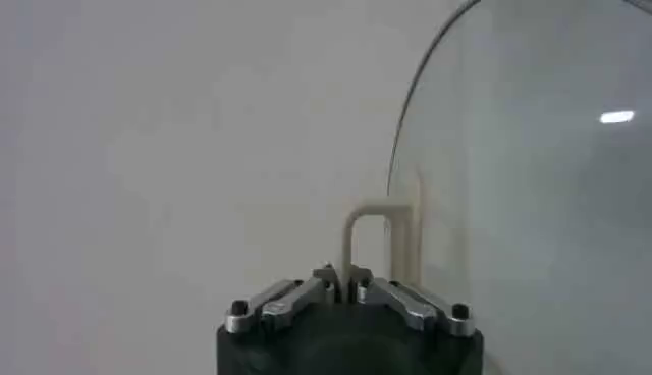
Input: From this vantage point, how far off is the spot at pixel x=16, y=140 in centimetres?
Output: 57.5
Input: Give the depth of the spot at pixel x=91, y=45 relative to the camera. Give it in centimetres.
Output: 55.1
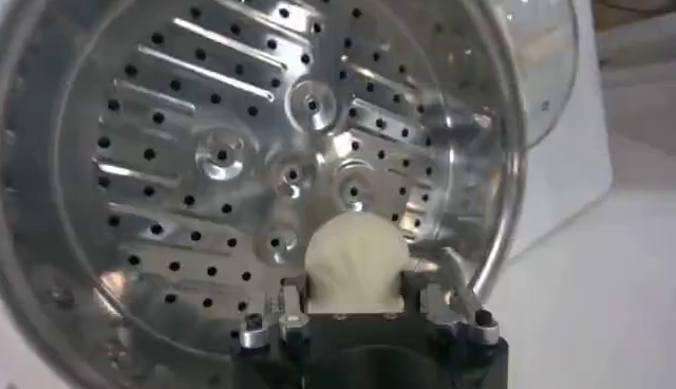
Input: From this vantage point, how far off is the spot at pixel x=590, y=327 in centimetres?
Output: 41.9
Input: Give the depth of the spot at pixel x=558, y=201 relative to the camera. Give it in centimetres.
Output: 58.6
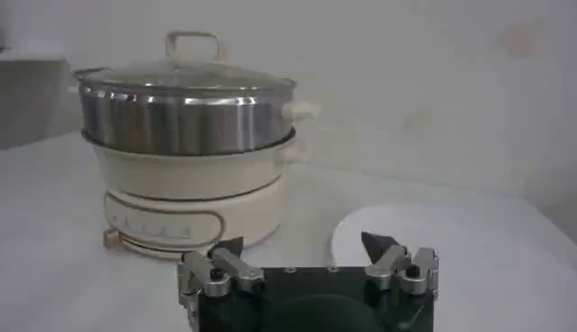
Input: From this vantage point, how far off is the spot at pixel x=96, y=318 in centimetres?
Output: 30.2
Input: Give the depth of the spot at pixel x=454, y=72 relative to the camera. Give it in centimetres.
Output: 62.1
